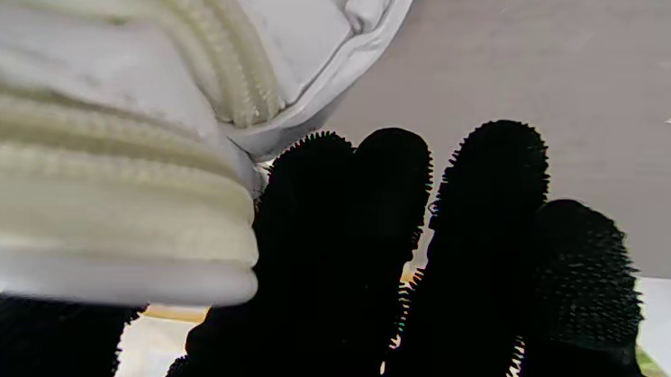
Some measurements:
From where the camera sits, does point 586,285 lie nearer than point 511,77?
Yes.
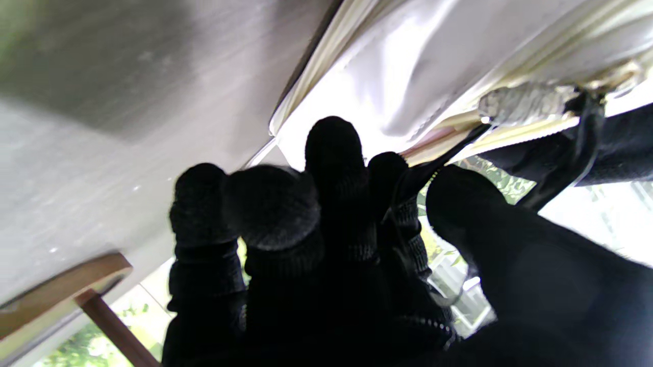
From where the camera sits, does point 431,240 lie nearer than point 267,46?
No.
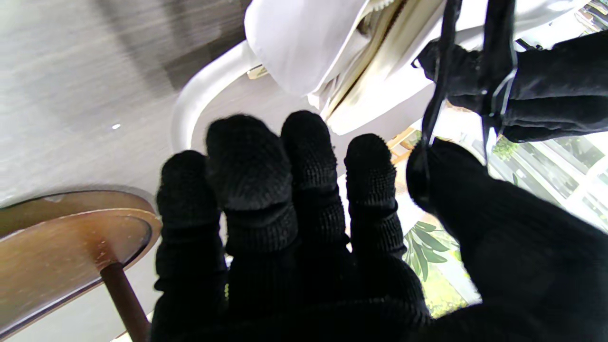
From where the camera sits, does point 71,121 lie nearer than point 190,212?
No.
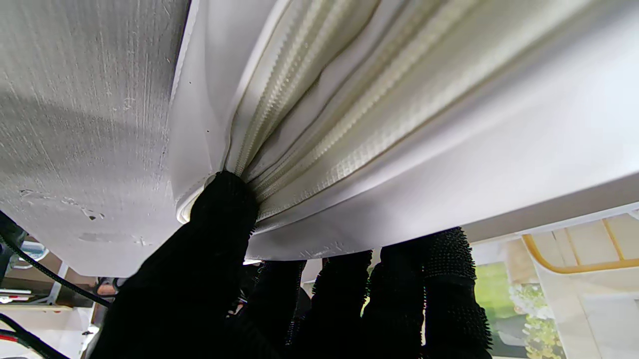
From where the camera sits, does point 53,296 lie nearer than point 568,272?
No.
